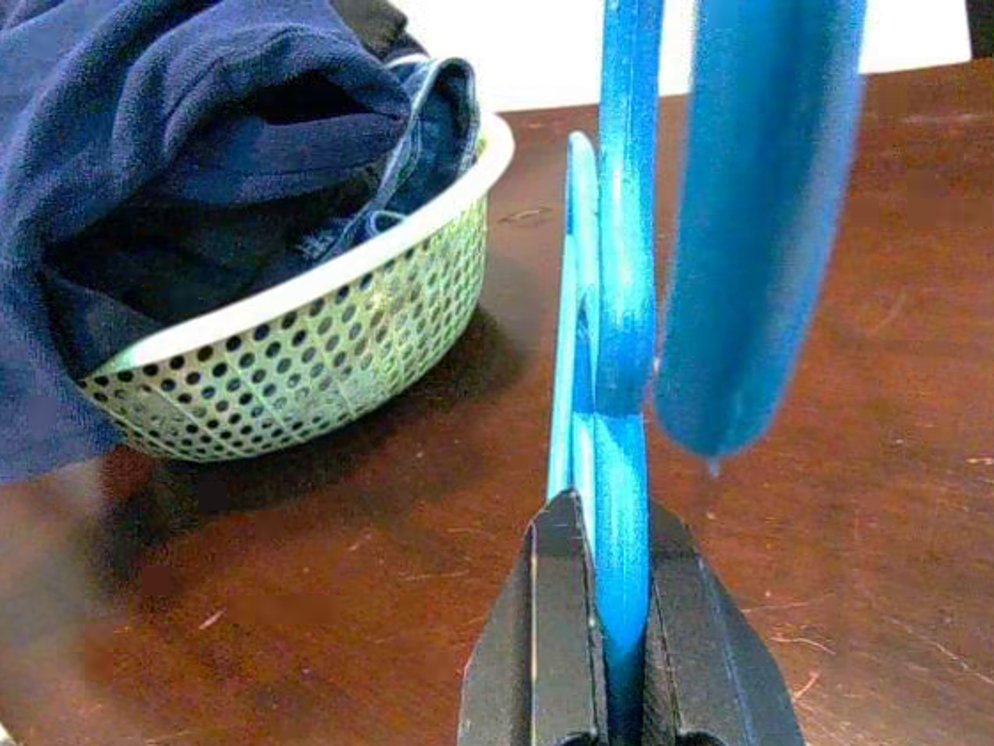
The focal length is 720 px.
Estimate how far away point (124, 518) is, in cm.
32.2
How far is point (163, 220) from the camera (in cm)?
22.1
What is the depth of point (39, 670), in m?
0.26
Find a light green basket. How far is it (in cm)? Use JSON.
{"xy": [264, 373], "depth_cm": 24.8}
